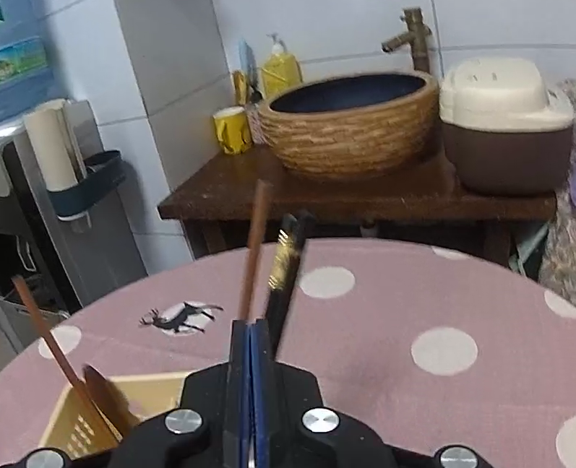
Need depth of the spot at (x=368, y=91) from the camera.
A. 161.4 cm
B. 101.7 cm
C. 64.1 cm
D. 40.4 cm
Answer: B
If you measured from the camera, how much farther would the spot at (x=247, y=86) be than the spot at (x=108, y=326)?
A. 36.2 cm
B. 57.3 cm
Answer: B
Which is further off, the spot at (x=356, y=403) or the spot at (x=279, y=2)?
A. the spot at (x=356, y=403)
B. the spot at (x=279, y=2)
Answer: B
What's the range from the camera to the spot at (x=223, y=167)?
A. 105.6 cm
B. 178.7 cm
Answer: A
